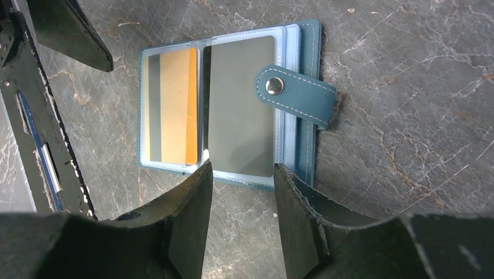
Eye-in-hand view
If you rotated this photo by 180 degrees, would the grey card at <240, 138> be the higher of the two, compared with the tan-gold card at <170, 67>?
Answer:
yes
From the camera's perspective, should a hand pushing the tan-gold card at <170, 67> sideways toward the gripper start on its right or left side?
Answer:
left
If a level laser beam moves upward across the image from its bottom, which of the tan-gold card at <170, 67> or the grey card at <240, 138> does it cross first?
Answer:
the grey card
